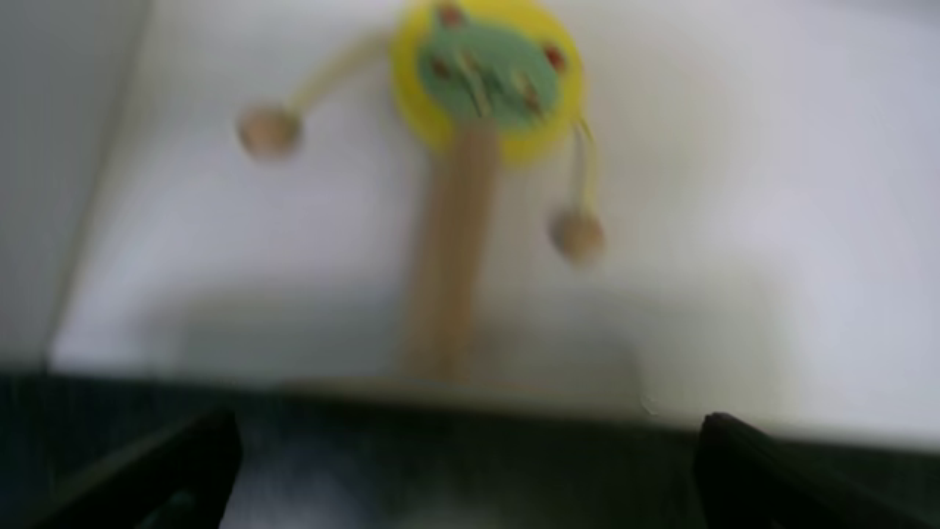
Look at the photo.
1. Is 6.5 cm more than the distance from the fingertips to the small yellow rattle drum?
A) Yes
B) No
B
